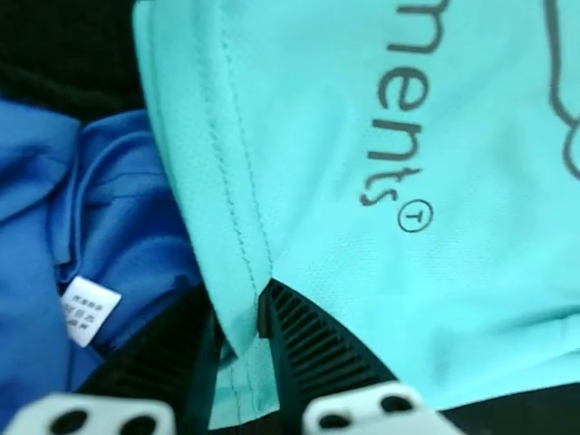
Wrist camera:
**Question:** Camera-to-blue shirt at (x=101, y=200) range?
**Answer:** 129 mm

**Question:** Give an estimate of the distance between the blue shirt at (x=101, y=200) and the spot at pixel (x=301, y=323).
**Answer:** 75 mm

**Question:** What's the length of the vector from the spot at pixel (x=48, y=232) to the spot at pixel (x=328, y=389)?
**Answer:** 104 mm

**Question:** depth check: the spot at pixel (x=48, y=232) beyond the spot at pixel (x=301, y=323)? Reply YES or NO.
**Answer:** YES

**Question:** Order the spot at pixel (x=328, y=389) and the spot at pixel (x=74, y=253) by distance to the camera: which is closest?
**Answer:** the spot at pixel (x=328, y=389)

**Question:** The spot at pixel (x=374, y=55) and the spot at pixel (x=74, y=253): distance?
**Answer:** 119 mm

